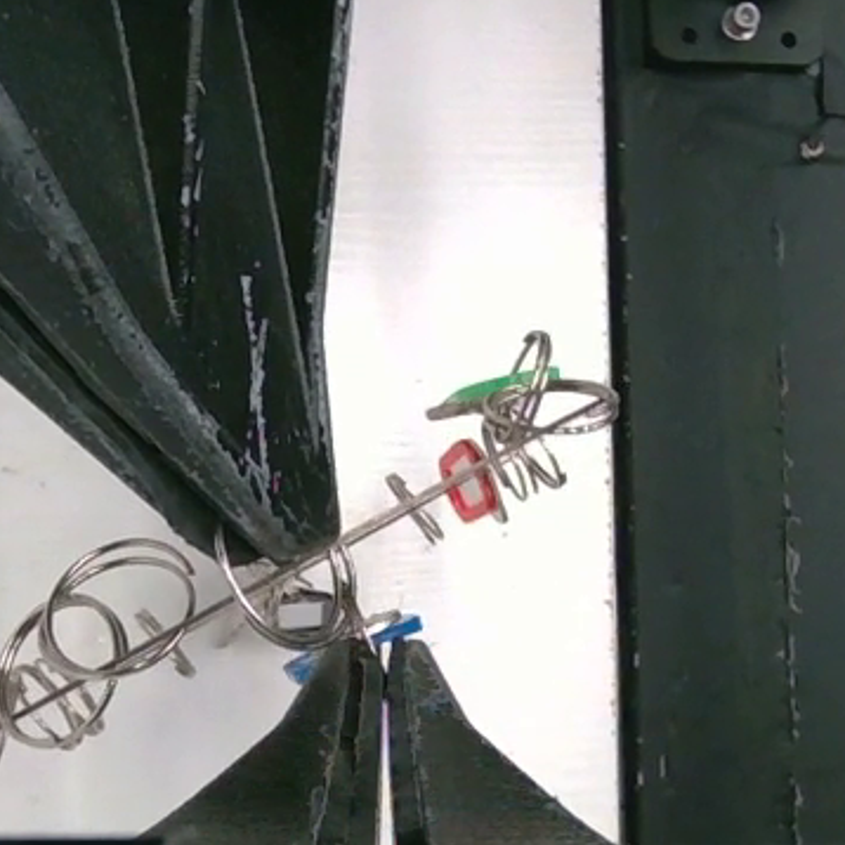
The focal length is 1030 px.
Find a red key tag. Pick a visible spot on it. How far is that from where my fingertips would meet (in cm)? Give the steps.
Where the fingertips would meet: pixel (387, 664), depth ≈ 14.9 cm
Red key tag: pixel (477, 503), depth ≈ 37.7 cm
Forward = object depth - fingertip depth = 37.7 - 14.9 = 22.8 cm
Right of the fingertips ≈ 3.1 cm
Down from the fingertips ≈ -3.1 cm
Distance = sqrt(forward^2 + right^2 + down^2) = sqrt(22.8^2 + 3.1^2 + (-3.1)^2) = 23.2 cm
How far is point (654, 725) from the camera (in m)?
0.385
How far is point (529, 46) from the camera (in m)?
0.382
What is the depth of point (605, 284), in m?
0.385
